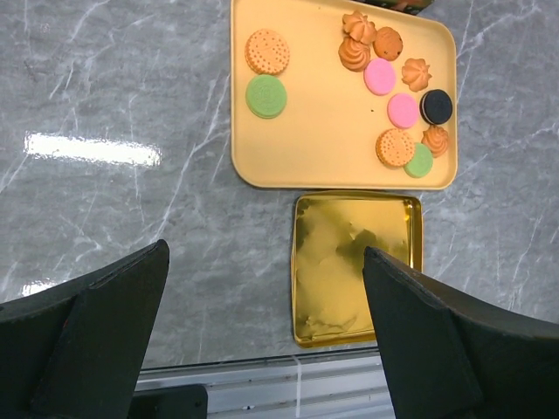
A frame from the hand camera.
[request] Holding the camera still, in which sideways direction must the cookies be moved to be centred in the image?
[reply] left
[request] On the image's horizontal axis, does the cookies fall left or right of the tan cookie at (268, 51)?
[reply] right
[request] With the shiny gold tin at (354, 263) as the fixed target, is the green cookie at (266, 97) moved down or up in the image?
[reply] down
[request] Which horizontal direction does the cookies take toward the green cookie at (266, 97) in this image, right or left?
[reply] left
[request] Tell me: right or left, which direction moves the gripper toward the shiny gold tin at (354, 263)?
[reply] right
